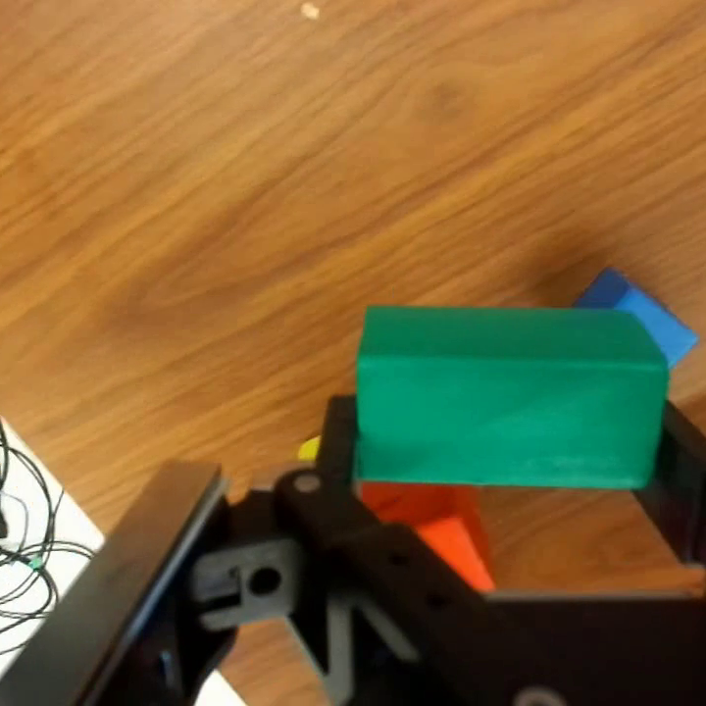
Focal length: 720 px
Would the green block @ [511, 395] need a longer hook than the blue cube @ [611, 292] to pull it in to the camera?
no
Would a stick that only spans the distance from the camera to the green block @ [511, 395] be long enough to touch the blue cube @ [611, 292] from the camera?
no
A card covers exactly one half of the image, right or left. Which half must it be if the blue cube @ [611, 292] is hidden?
right
